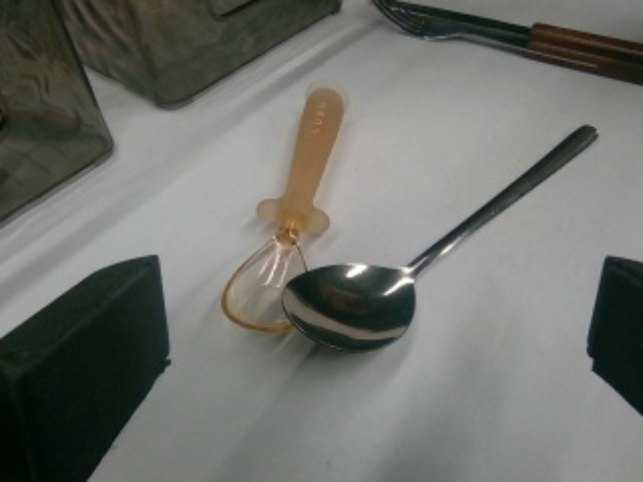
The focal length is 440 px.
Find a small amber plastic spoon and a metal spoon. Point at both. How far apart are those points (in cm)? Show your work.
Small amber plastic spoon: pixel (274, 266), depth ≈ 15.6 cm
Metal spoon: pixel (348, 302), depth ≈ 12.7 cm
Offset in the image plane ≈ 2.7 cm
Depth offset = 15.6 − 12.7 = 2.9 cm
Distance = √(offset in the image plane² + depth offset²) = √(2.7² + 2.9²) = 4.0 cm
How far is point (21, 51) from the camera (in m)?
0.140
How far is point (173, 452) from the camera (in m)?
0.119
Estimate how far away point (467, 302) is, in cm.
15.4
